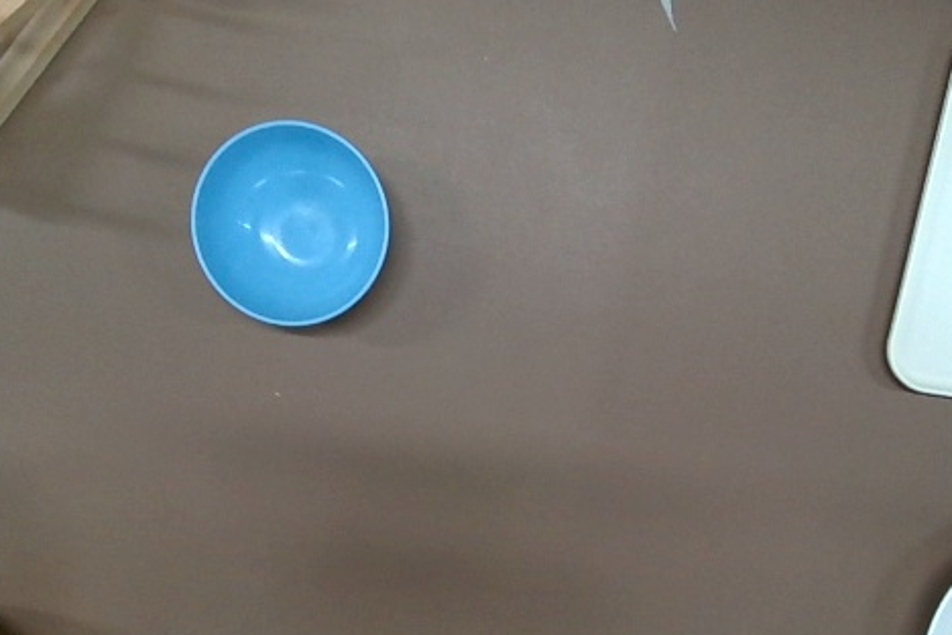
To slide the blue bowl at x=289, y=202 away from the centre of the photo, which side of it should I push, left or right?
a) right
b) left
a
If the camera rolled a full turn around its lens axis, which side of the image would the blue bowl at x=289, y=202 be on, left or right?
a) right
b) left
b
